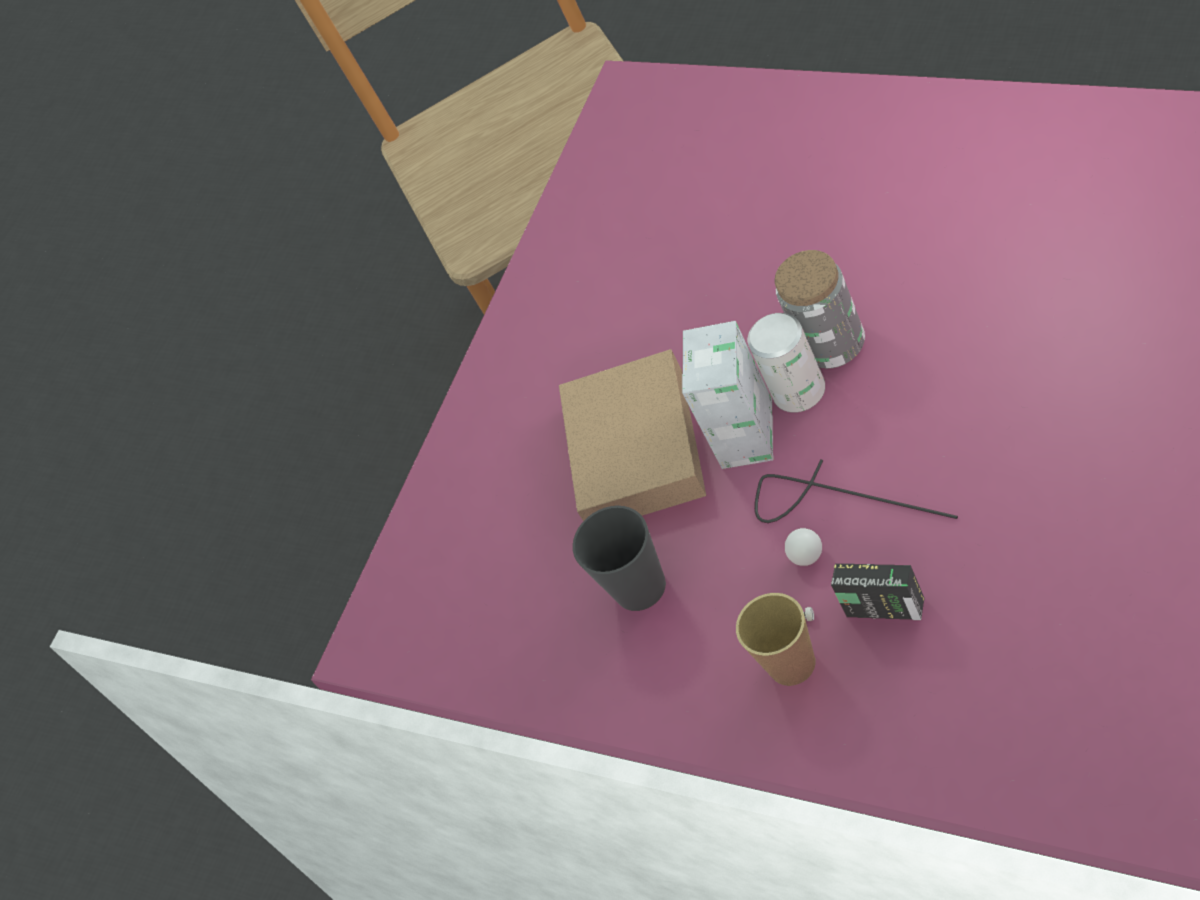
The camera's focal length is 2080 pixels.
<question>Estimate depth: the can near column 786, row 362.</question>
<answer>2.45 meters.</answer>
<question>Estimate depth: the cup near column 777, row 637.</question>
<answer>2.34 meters.</answer>
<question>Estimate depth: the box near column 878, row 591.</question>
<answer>2.28 meters.</answer>
